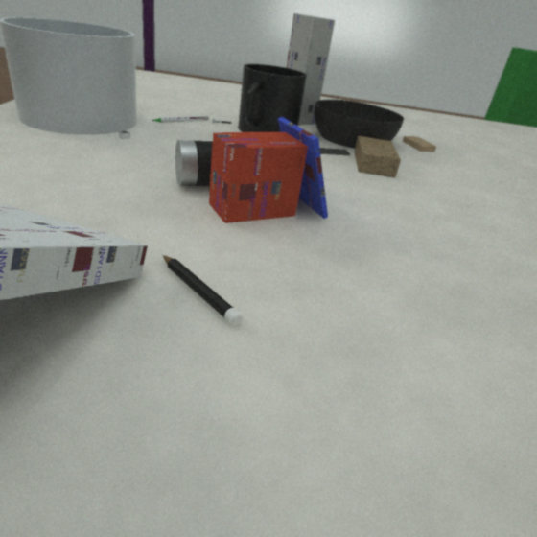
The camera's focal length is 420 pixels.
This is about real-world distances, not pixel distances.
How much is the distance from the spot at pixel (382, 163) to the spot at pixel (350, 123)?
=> 106 mm.
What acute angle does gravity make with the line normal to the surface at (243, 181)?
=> 90 deg.
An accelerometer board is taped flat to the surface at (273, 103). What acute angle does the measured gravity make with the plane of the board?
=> 0 deg.
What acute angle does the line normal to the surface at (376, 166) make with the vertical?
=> 90 deg.
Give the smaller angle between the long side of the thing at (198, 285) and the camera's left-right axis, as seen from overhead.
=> 48 deg.
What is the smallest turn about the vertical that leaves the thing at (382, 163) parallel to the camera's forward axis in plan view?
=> 2 deg.
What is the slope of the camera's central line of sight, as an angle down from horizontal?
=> 32 deg.
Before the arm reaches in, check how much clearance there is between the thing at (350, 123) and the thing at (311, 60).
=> 15 mm.
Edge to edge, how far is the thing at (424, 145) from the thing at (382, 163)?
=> 94 mm.
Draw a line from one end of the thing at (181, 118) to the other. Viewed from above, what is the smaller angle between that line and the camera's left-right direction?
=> 38 deg.
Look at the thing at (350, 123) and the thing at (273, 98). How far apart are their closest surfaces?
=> 24 mm.
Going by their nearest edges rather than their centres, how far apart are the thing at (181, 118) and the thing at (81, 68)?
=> 20 mm.
